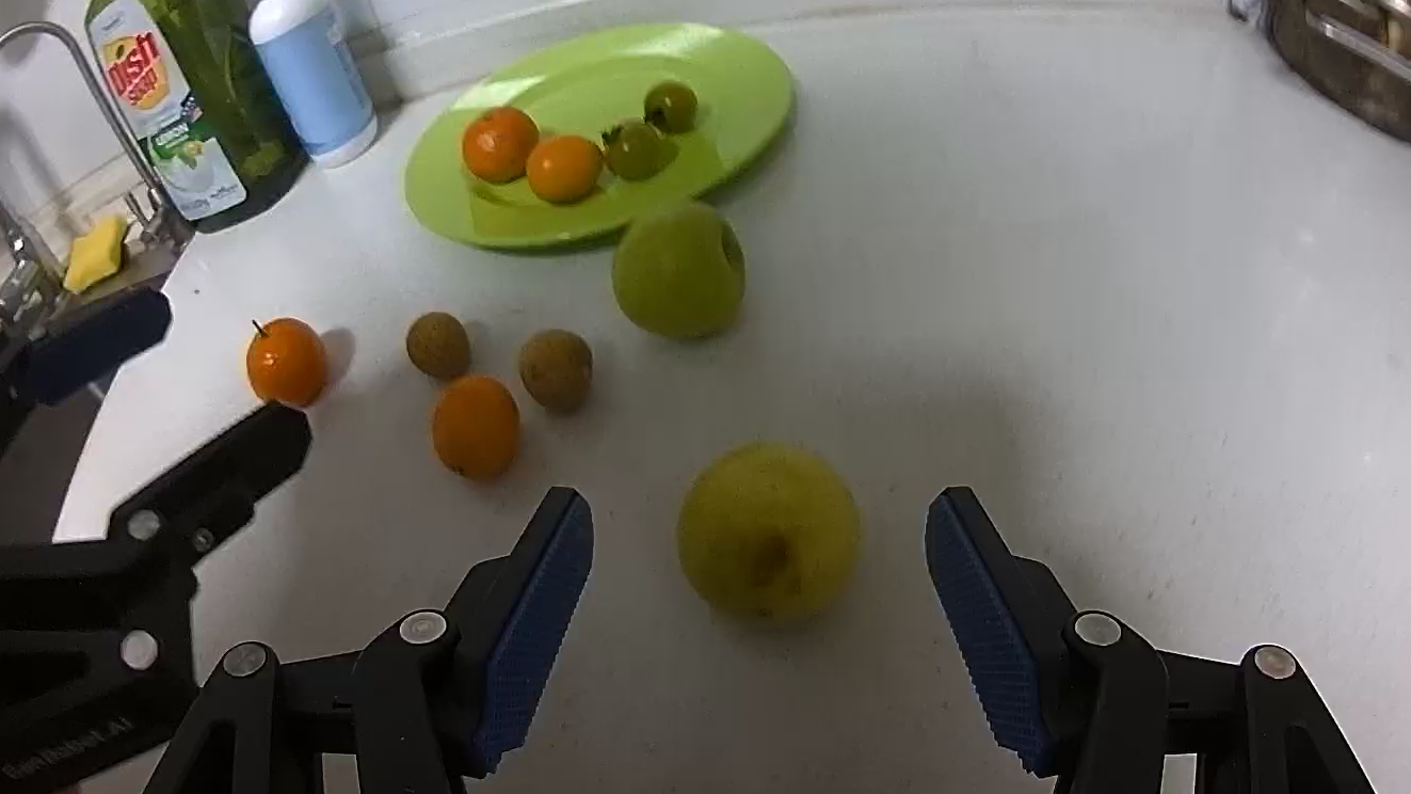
Considering only the image's vertical axis, to reach the large yellow-green round fruit located at (770, 527), which way does the lime-green plate located at (587, 84) need to move?
Down

Would carrying the lime-green plate located at (587, 84) to the large yellow-green round fruit located at (770, 527) move it farther from the camera or closer to the camera?
Closer

Does the large yellow-green round fruit located at (770, 527) measure wider than 0.018 m? (yes/no)
Yes

